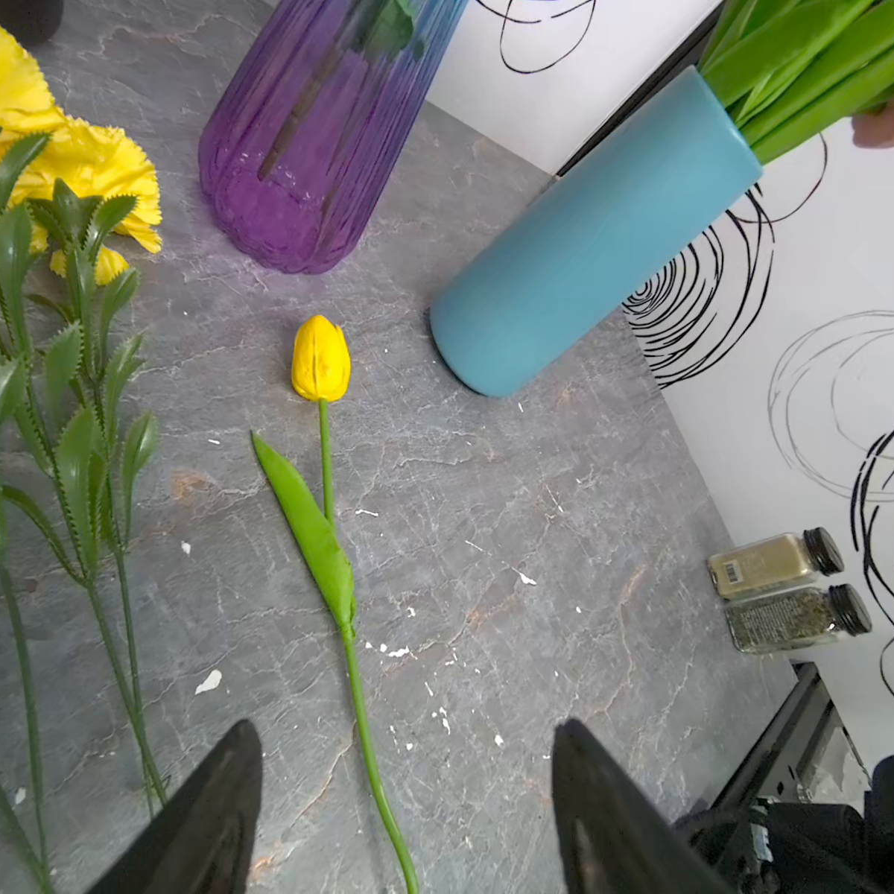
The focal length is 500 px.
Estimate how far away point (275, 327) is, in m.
0.31
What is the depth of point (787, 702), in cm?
53.0
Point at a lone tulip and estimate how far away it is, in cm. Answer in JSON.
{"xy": [320, 360], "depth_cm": 27.8}
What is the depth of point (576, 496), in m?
0.44
